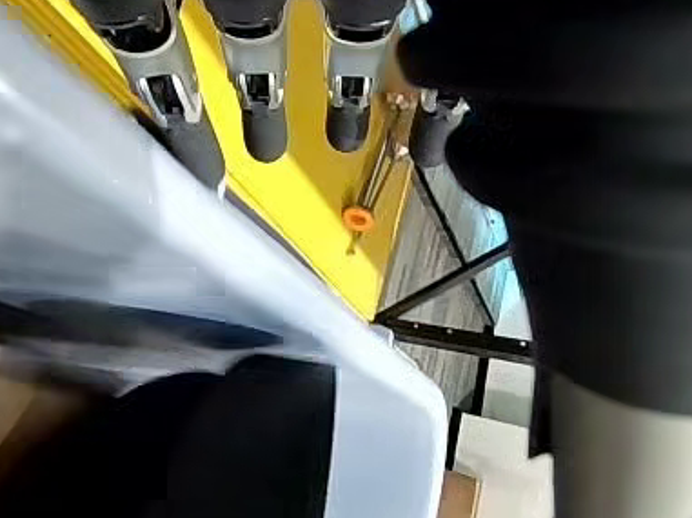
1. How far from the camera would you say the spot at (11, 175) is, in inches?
About 3.3 inches from the camera.
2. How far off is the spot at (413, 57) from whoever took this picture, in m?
Depth: 0.069 meters.
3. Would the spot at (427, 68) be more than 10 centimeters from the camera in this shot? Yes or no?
no
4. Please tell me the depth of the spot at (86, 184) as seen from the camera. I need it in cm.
The depth is 8.7 centimeters.
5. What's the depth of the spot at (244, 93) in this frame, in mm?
Its depth is about 163 millimeters.
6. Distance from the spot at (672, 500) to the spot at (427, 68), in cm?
Looks like 5.9 centimeters.
